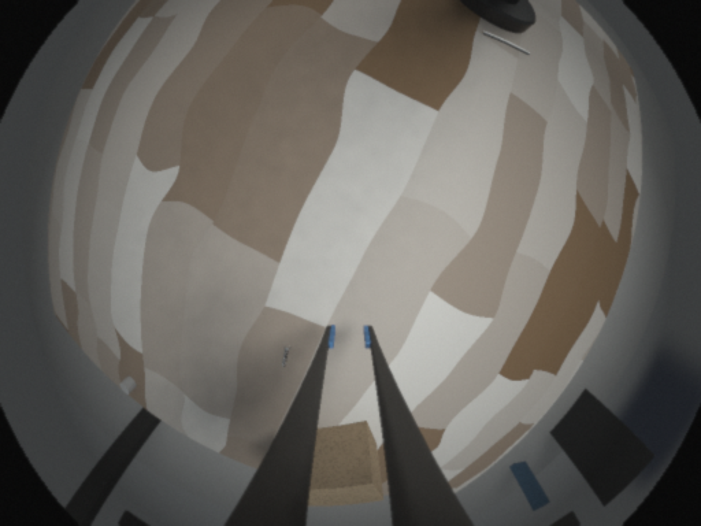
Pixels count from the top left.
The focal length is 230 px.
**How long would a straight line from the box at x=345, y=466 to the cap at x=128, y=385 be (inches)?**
10.2

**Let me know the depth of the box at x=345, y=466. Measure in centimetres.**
13.0

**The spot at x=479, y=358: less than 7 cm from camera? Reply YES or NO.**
NO

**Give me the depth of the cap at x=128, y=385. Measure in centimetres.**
15.9

